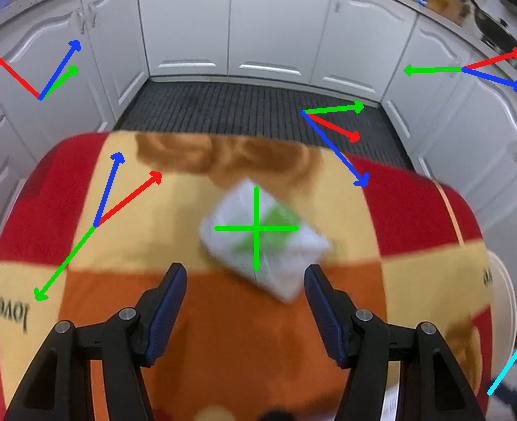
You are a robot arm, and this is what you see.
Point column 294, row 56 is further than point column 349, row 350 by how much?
0.950 m

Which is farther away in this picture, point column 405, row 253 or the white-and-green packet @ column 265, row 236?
Point column 405, row 253

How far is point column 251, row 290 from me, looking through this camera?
0.151 m

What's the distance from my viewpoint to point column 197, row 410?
0.104 m

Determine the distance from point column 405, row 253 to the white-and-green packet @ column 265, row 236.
0.133 m

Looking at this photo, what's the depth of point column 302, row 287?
0.155 m

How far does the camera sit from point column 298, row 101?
1.150 m

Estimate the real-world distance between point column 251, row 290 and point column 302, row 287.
0.035 m

